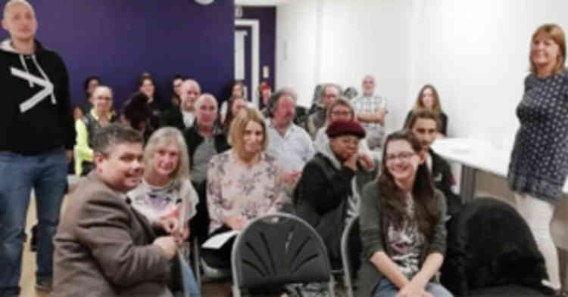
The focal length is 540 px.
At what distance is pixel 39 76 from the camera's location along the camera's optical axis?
2717 mm

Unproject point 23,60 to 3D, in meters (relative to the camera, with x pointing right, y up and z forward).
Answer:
(-1.28, 0.44, 2.68)

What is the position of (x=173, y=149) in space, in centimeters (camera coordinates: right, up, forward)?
(-51, 0, 250)

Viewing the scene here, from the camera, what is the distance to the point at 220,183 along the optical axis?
2.80 m

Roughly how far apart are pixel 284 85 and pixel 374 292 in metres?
9.07

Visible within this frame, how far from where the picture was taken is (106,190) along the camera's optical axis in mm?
1553

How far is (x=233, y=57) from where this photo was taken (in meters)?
5.77

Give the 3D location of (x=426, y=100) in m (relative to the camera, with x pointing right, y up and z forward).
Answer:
(1.45, 0.48, 5.52)

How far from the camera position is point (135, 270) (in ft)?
5.16

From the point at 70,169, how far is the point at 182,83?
1.55 m

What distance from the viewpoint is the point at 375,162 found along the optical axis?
298 cm

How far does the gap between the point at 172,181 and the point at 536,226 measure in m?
1.79

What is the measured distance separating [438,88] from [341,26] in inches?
114

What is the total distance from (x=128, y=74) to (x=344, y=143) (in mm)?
3385

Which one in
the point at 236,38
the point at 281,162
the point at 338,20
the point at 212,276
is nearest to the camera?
the point at 212,276

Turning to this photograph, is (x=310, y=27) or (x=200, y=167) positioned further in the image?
(x=310, y=27)

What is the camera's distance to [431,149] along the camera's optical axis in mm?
2916

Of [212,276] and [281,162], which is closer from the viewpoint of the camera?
[212,276]

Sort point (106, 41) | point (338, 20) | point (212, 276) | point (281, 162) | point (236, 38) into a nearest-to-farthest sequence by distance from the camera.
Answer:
point (212, 276) → point (281, 162) → point (106, 41) → point (338, 20) → point (236, 38)

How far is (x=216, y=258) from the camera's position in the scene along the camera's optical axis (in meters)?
2.60

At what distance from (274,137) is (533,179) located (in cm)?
165

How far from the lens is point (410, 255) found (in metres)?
2.18

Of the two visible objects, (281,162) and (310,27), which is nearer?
(281,162)
